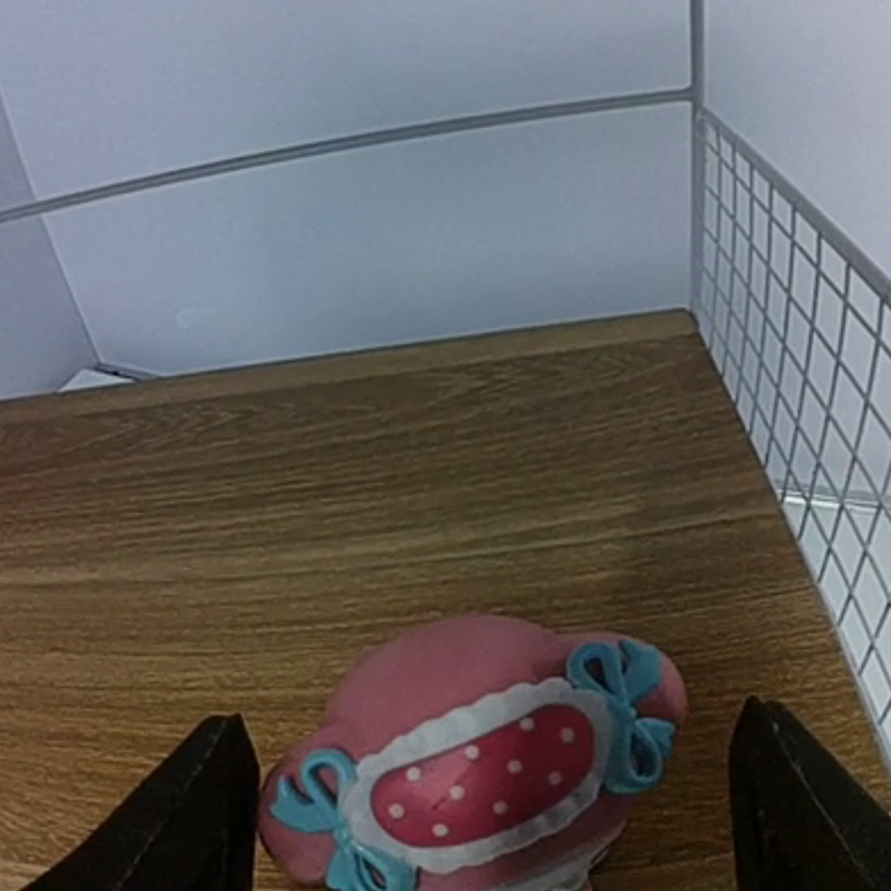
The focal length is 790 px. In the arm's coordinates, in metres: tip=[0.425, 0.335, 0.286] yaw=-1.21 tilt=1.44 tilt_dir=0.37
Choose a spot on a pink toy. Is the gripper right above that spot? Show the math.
Pink toy: at (463, 775)
Where the gripper would land: (487, 754)
Gap right in the picture: about -0.001 m
Gap up in the picture: about -0.010 m
Picture right, in the arm's axes = (cos(yaw), sin(yaw)) = (cos(-1.21), sin(-1.21)) = (0.353, -0.936)
Picture up, in the arm's axes = (-sin(yaw), cos(yaw)) = (0.936, 0.353)
Move = gap right * picture right + gap up * picture up = -0.001 * (0.353, -0.936) + (-0.010) * (0.936, 0.353) = (-0.010, -0.003) m
Goal = tip + move = (0.425, 0.335) + (-0.010, -0.003) = (0.415, 0.332) m
Distance to move = sqrt((-0.010)^2 + (-0.003)^2) = 0.010 m
Lined up (within 0.02 m)? 0.010 < 0.02, so yes
